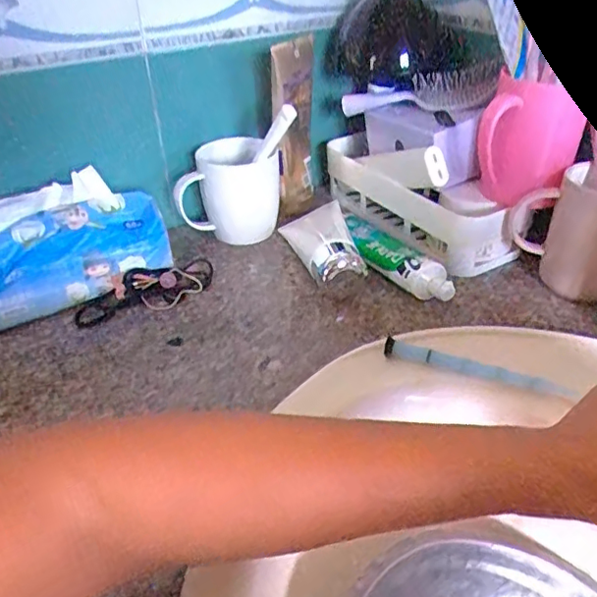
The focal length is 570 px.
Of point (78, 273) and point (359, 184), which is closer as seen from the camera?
point (78, 273)

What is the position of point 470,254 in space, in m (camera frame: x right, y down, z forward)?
(0.166, -0.042, 0.550)

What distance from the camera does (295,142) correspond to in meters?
0.630

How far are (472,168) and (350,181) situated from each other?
0.151 metres

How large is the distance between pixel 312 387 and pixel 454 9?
400 mm

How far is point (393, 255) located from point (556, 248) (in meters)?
0.146

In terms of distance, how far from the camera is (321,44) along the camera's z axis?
60.9 cm

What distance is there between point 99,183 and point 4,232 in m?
0.095

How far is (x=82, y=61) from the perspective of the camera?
545mm

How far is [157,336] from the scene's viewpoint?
0.499 meters

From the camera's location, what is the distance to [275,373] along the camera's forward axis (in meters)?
0.461

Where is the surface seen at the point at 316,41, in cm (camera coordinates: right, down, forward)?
(1.9, -27.1, 60.3)

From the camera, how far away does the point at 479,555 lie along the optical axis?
1.295ft

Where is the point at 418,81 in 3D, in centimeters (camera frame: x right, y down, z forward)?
(12.3, -22.3, 58.5)

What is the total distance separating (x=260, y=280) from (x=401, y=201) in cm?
17.9

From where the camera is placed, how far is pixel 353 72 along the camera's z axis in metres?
0.635

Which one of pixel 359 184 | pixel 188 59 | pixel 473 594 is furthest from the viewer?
pixel 359 184

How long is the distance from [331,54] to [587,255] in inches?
13.21

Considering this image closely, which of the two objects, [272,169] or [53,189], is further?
[272,169]

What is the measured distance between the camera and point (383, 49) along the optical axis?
60.0 cm

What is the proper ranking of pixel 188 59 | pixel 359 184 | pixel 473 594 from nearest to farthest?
pixel 473 594
pixel 188 59
pixel 359 184

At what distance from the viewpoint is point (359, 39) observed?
0.607 meters

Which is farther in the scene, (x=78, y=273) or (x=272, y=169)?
(x=272, y=169)
